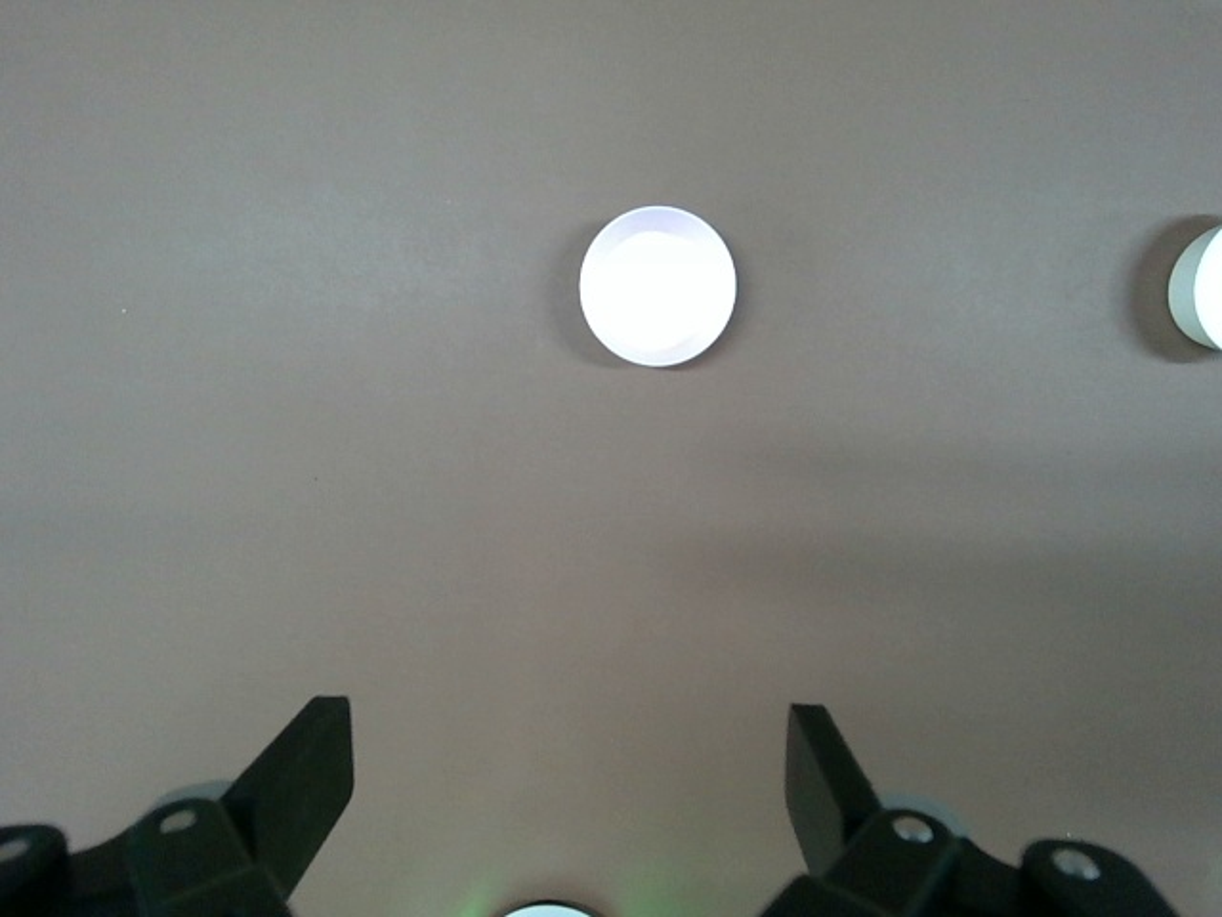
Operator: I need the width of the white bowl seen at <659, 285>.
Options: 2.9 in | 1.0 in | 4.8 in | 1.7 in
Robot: 4.8 in
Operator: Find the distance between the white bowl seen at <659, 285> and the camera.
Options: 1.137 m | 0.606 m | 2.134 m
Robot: 0.606 m
